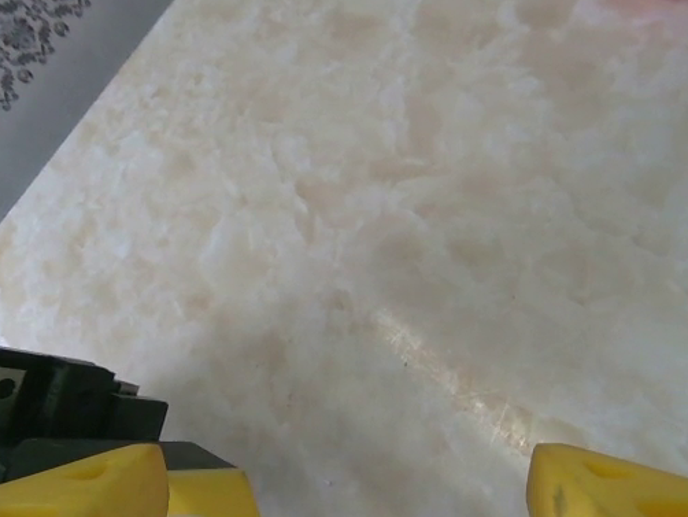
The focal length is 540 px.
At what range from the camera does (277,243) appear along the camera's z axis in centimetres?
39.1

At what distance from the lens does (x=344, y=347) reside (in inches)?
13.45

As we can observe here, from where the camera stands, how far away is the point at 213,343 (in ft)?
1.264

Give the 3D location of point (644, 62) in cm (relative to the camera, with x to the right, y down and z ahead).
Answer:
(18.0, -11.7, 32.1)

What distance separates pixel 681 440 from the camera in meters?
0.253

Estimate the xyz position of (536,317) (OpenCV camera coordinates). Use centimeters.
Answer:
(10.7, 3.3, 29.9)

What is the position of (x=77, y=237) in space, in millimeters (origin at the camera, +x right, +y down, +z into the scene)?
(-241, -19, 487)

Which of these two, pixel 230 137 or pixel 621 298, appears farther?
pixel 230 137

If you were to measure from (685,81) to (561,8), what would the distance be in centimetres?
9.6

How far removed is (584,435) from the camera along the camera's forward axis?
27.0cm

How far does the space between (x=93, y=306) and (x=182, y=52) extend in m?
0.250

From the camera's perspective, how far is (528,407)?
0.286 meters

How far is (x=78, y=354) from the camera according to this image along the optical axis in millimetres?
437

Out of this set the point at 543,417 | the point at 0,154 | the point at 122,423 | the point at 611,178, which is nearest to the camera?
the point at 122,423

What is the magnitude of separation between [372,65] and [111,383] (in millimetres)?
312

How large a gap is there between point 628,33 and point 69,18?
50.7cm

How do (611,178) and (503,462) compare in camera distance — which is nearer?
(503,462)

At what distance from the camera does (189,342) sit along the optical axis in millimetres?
394

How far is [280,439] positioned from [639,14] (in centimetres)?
34.7

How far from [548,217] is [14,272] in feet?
1.566

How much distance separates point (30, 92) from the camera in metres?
0.551

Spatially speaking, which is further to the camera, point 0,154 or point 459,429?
point 0,154

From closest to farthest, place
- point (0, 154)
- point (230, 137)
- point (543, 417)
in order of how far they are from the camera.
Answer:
point (543, 417) → point (230, 137) → point (0, 154)
